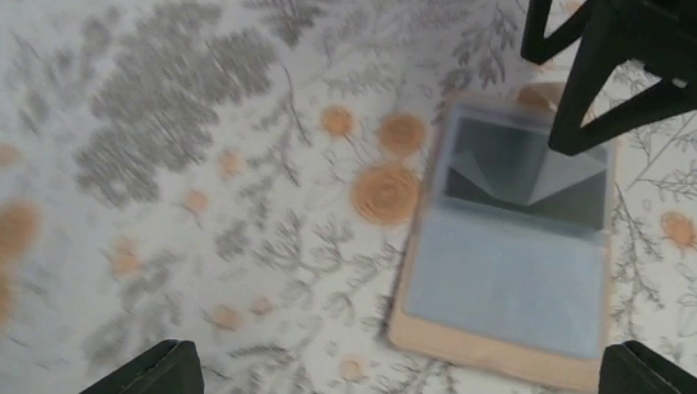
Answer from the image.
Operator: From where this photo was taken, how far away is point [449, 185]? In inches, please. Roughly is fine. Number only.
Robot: 12
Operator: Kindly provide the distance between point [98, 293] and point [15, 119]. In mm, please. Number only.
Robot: 129
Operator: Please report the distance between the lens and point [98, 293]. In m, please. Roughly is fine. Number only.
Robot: 0.29
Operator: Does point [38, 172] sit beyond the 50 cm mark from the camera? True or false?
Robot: False
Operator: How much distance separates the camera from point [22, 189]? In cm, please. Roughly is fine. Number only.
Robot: 32
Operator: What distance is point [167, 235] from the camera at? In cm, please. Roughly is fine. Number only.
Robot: 30
